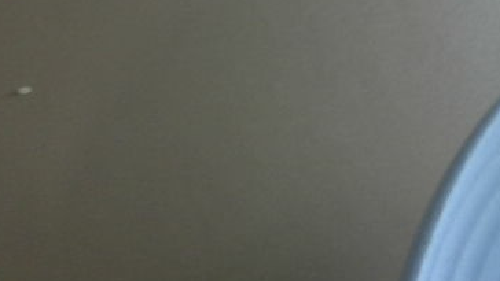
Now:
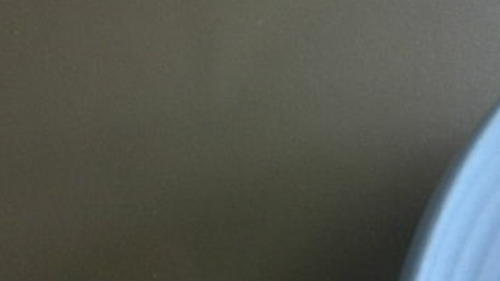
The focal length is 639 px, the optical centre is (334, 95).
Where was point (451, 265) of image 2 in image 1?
moved
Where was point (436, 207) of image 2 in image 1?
moved
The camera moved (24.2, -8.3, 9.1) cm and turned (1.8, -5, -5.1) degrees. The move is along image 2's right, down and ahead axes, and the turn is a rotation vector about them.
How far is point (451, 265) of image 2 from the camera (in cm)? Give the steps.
Match in image 1: it moved, so can't triangulate
Depth by eye: about 18.5 cm
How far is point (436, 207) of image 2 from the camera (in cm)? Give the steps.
Match in image 1: it moved, so can't triangulate
Depth by eye: about 17.5 cm
